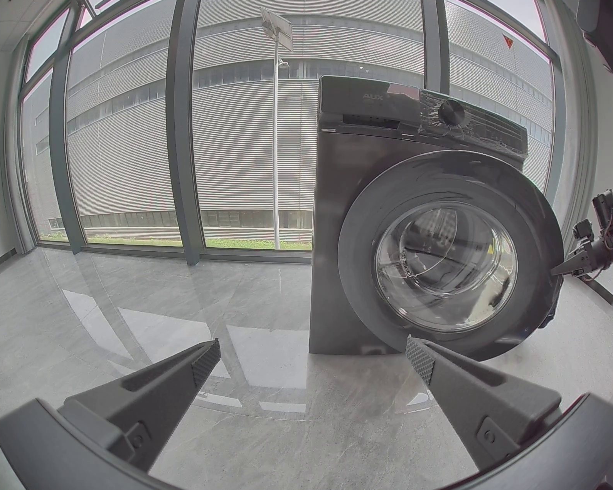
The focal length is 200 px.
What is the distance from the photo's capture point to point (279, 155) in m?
1.094

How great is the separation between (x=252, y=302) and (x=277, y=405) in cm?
51.4

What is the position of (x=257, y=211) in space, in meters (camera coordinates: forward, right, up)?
(1.250, -0.314, 0.214)

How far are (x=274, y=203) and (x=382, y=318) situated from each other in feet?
3.050

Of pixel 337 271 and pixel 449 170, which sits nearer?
pixel 449 170

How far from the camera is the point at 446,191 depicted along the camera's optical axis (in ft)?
1.297

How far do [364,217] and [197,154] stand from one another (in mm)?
1161

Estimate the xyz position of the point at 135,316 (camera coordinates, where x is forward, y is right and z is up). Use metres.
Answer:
(0.777, -0.845, -0.355)

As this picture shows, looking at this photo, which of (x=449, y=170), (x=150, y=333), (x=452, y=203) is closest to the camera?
(x=449, y=170)

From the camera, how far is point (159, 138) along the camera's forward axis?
3.358ft

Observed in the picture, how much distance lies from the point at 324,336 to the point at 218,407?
1.348 ft

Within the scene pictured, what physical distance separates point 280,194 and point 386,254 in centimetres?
86.7

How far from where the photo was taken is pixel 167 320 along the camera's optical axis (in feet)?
2.580

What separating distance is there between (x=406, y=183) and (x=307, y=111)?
0.877 meters

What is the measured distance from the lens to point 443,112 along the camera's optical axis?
0.326 m

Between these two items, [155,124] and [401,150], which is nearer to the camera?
[401,150]

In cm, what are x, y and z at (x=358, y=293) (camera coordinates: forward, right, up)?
(50.8, 13.5, -12.8)

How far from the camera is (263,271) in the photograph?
121.3 cm

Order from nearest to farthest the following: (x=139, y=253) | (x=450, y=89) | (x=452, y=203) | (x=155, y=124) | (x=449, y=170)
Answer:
(x=449, y=170), (x=452, y=203), (x=450, y=89), (x=155, y=124), (x=139, y=253)

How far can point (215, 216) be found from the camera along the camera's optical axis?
4.167 ft

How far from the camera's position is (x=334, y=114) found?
355mm

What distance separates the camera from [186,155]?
1.032 m
